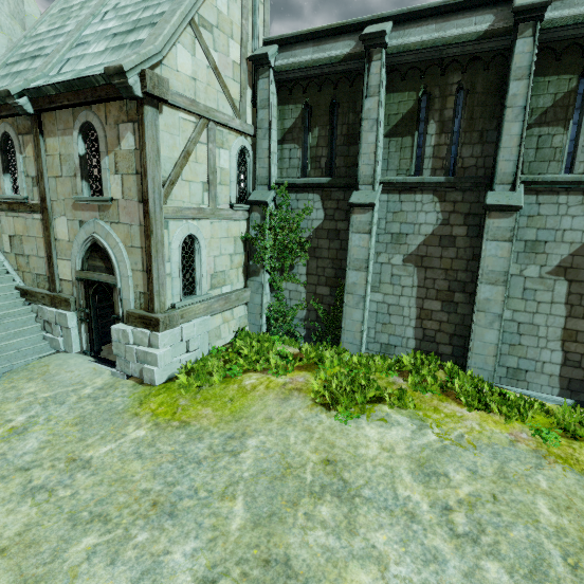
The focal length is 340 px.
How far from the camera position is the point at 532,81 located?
781 cm

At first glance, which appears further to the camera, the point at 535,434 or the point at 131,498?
the point at 535,434

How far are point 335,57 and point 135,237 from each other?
7.84 meters

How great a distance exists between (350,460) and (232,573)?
2697 mm

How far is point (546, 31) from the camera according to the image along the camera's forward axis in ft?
24.8

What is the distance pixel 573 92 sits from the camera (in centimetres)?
770

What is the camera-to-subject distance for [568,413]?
721cm

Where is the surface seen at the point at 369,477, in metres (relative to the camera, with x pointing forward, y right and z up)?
(6.06, 1.40, -3.29)

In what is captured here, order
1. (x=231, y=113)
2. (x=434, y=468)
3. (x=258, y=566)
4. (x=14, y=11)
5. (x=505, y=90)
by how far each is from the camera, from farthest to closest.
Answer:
(x=14, y=11)
(x=231, y=113)
(x=505, y=90)
(x=434, y=468)
(x=258, y=566)

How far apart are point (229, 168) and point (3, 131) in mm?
6884

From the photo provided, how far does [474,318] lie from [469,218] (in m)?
2.81

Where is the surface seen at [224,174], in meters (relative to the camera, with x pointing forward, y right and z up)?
(10.72, -2.09, 3.75)

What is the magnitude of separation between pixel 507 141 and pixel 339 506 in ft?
29.8

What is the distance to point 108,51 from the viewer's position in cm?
898

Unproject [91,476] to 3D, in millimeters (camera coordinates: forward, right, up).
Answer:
(6244, -3485, -3218)

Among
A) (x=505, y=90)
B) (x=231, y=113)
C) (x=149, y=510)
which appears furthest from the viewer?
(x=231, y=113)

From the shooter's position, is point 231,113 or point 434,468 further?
point 231,113

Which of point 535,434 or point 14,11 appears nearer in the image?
point 535,434

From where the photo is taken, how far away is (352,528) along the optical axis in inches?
204

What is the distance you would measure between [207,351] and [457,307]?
24.8ft

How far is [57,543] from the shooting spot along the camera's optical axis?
5.05m

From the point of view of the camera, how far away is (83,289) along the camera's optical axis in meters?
10.3

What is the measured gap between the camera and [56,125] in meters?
9.60
